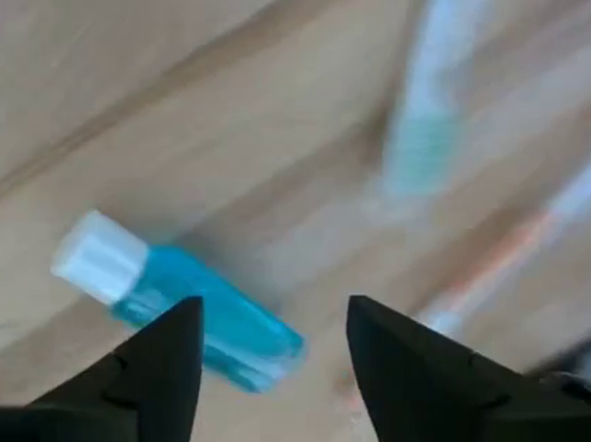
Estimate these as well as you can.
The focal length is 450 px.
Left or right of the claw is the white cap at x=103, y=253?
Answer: left
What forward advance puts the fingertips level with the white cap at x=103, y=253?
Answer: 2.4 centimetres
